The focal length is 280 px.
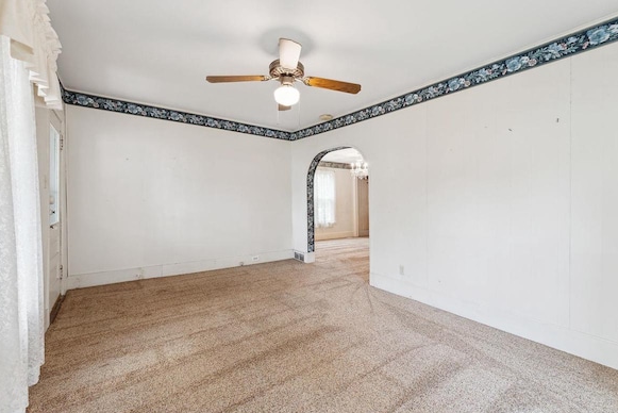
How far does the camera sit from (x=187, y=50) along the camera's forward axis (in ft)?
8.70

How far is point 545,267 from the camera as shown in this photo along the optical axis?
2418 millimetres

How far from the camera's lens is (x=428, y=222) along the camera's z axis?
3343 millimetres

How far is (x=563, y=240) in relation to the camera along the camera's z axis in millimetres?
2305

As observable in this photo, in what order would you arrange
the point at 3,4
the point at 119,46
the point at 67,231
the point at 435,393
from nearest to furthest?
the point at 3,4 < the point at 435,393 < the point at 119,46 < the point at 67,231

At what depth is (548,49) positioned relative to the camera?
235 cm

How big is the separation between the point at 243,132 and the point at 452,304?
424 centimetres

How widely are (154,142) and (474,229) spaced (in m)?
4.50

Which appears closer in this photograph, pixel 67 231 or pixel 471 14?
pixel 471 14

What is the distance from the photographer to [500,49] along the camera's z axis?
2.53 meters

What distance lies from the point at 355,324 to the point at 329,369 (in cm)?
82

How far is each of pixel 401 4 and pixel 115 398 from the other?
127 inches

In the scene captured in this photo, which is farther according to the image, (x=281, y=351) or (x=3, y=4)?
(x=281, y=351)

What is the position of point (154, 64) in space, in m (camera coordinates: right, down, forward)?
(-1.58, -1.47, 2.97)

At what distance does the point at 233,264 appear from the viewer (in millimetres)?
5159

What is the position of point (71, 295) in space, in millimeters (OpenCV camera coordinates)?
(-2969, 1112, 3713)

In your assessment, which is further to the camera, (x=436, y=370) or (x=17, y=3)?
(x=436, y=370)

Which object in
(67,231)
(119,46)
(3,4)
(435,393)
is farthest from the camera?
(67,231)

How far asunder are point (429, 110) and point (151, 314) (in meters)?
3.86

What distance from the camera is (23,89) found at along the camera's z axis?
1.78 m

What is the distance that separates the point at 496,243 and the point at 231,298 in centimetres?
303

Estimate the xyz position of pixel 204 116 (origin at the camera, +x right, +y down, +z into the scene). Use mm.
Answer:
(-1725, -1502, 4789)

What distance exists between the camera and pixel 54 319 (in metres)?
3.00
